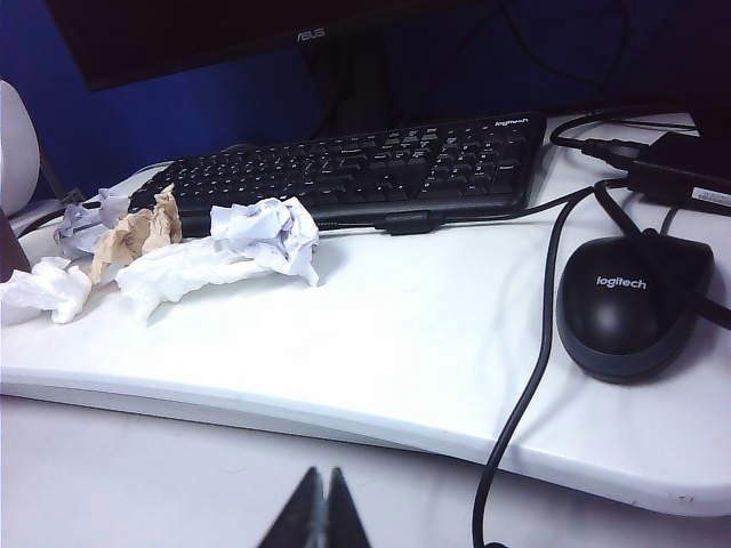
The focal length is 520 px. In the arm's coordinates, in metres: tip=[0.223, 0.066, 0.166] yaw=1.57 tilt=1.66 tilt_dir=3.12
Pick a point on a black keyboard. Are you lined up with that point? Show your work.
Black keyboard: pixel (353, 172)
Spot straight below the gripper: below the picture
Error right in the picture ≈ -0.028 m
Error up in the picture ≈ 0.387 m
Picture right, in the arm's axes = (cos(yaw), sin(yaw)) = (cos(1.57), sin(1.57)) = (0.001, 1.000)
Picture up, in the arm's axes = (-sin(yaw), cos(yaw)) = (-1.000, 0.001)
Move = error right × picture right + error up × picture up = -0.028 × (0.001, 1.000) + 0.387 × (-1.000, 0.001) = (-0.387, -0.028) m
Target = tip + move = (0.223, 0.066) + (-0.387, -0.028) = (-0.164, 0.038) m
Length of the move = √((-0.387)² + (-0.028)²) = 0.388 m
Lined up (within 0.02 m)? 0.388 ≥ 0.02, so no
